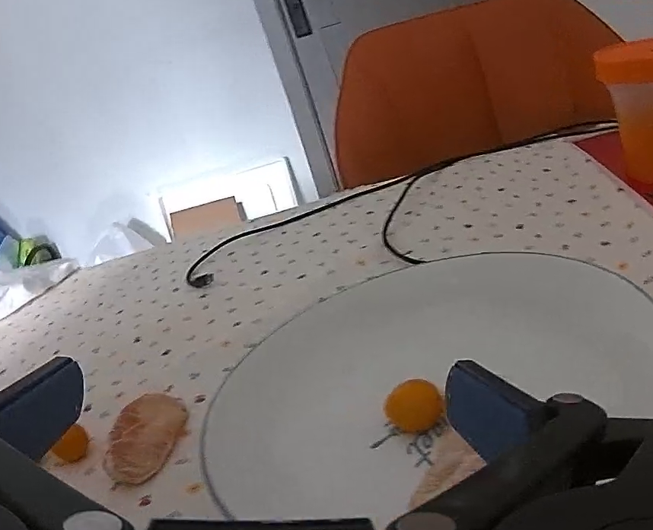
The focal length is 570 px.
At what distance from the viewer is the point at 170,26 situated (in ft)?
5.418

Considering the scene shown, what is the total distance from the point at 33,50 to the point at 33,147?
35.2cm

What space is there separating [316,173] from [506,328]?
1591mm

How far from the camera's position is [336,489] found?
0.754ft

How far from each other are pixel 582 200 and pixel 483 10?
49.1 cm

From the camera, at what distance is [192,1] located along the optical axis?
162.0 centimetres

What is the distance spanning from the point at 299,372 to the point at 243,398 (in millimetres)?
36

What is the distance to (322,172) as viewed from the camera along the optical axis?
1.834 meters

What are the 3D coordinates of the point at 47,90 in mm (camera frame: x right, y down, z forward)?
(-955, -598, 1724)

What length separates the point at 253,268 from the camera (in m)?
0.504

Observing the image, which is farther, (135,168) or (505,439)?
(135,168)

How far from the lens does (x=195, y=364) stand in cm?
37.0

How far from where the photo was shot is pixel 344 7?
5.325 ft

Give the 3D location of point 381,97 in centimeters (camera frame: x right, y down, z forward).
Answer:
(7.9, -23.0, 76.2)

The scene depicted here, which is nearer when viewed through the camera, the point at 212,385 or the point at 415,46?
the point at 212,385

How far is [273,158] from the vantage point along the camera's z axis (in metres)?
1.832

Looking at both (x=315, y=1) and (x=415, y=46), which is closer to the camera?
(x=415, y=46)
